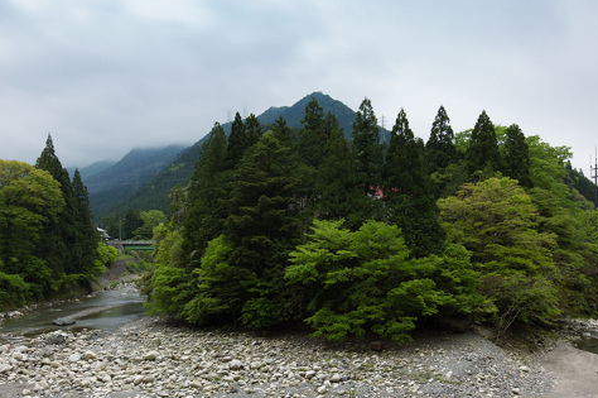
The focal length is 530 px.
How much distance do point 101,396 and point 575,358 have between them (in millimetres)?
19080

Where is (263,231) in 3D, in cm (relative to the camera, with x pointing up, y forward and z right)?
(-168, 2546, -179)

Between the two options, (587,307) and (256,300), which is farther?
(587,307)

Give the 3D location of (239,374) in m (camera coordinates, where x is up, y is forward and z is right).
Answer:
(-6.37, 18.46, -2.19)

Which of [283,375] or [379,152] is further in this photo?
[379,152]

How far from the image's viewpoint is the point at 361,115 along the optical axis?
26498 millimetres

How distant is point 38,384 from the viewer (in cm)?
1749

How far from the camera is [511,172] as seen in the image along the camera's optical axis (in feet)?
105

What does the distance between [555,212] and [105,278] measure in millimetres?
51097

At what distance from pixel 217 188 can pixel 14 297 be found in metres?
22.9

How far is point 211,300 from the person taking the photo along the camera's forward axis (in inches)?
1001

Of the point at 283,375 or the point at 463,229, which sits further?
the point at 463,229

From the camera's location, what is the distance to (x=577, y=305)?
31.6m

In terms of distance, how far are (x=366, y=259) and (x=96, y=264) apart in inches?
1685

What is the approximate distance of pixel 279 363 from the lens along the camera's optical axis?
1990 cm

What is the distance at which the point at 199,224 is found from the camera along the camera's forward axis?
2882 centimetres

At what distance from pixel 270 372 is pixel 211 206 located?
1221cm

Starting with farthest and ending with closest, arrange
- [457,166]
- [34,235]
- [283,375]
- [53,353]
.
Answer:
[34,235], [457,166], [53,353], [283,375]

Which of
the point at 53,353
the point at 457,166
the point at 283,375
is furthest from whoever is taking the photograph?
the point at 457,166

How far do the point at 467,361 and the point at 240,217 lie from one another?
1188 cm

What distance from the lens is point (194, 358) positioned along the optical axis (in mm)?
20926

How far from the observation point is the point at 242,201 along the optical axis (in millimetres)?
25746

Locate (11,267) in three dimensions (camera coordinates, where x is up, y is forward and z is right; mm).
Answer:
(-5717, 42112, -23677)
